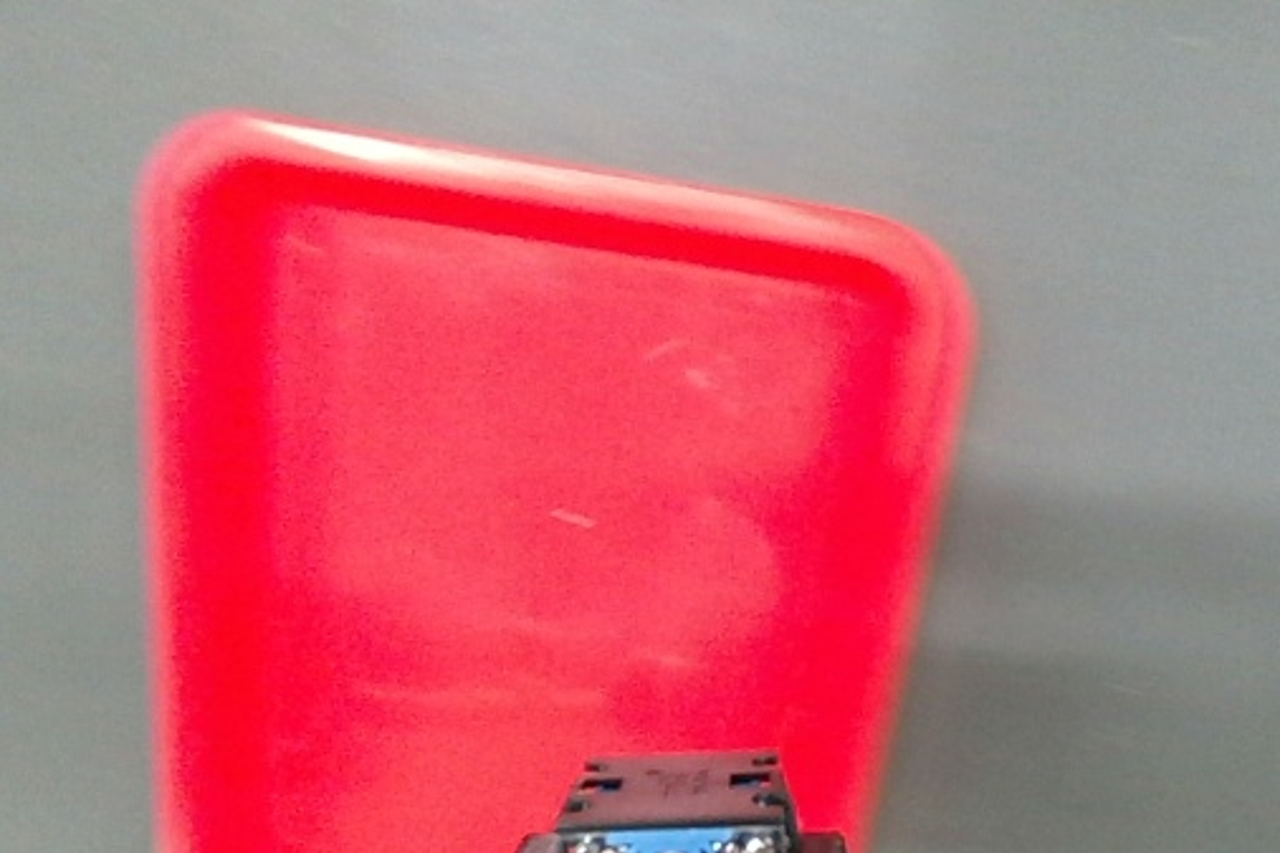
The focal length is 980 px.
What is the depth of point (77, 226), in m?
0.339
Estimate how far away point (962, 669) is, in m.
0.373
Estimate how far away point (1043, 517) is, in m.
0.354
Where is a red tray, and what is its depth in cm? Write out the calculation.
Position in the image: (550, 461)
Opposite edges: (152, 529), (901, 650)
Size in the image = sqrt((901 - 152)^2 + (650 - 529)^2) = 759 px
Actual size ≈ 27.2 cm
Depth = focal length * actual size / size in the image = 980 * 27.2 / 759 = 35.1 cm
